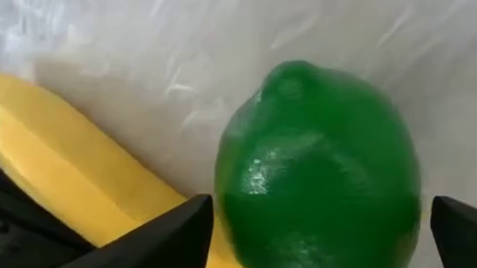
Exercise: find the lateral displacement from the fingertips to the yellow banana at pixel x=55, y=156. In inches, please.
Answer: Should be 4 inches to the left.
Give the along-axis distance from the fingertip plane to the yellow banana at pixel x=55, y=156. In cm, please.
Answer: Approx. 3 centimetres.
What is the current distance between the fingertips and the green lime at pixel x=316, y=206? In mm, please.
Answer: 14 millimetres, roughly.
